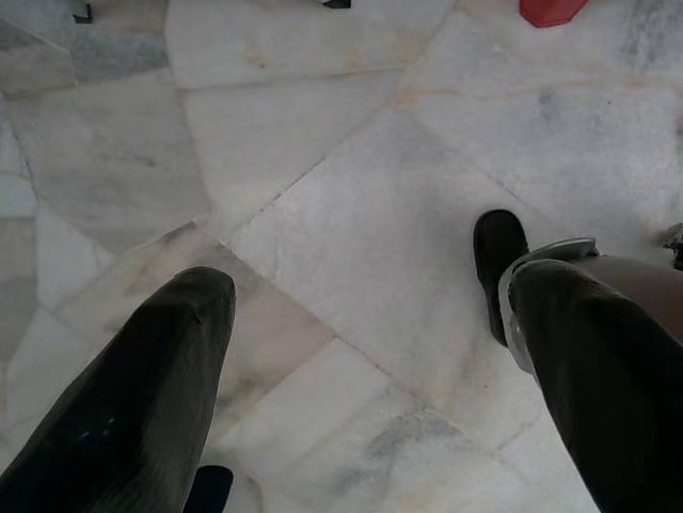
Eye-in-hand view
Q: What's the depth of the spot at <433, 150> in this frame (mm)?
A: 615 millimeters
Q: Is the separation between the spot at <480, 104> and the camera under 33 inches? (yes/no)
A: yes
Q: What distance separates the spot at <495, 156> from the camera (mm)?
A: 604 millimeters
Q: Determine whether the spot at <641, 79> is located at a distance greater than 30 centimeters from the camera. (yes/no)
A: yes
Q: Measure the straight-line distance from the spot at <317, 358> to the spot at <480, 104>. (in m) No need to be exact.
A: 0.44 meters
